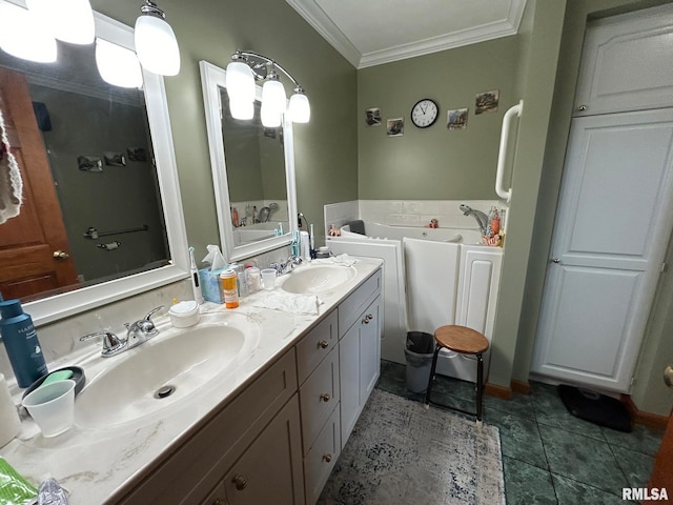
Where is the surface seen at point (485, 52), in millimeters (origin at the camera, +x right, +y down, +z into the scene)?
(1219, -1642, 2180)

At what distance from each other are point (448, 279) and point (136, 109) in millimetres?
1862

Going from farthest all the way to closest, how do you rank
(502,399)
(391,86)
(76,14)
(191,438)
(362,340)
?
(391,86) → (502,399) → (362,340) → (76,14) → (191,438)

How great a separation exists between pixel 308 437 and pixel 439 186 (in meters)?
2.31

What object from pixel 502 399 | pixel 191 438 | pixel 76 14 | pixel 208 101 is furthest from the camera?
pixel 502 399

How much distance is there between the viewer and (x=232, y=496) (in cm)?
66

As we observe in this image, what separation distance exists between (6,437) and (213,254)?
0.75 meters

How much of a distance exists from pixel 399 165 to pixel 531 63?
1352 mm

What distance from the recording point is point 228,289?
1068 mm

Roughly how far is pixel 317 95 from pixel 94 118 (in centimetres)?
149

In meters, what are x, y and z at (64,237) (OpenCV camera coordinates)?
(-0.81, -0.05, 0.80)

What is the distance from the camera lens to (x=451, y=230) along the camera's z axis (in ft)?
8.12

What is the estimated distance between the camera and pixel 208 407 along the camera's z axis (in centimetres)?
58

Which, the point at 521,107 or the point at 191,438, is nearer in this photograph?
the point at 191,438

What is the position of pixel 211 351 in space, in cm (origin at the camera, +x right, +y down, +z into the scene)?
(-44, 35, 94)

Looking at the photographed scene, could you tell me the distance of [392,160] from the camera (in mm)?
2658

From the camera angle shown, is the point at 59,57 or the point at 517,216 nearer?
the point at 59,57

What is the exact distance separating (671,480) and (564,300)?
1.12 meters

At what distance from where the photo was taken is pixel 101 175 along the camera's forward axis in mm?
870

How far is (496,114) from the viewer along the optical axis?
2256 millimetres

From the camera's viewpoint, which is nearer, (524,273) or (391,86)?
(524,273)

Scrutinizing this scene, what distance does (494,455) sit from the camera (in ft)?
4.48

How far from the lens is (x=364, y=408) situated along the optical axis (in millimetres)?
1676
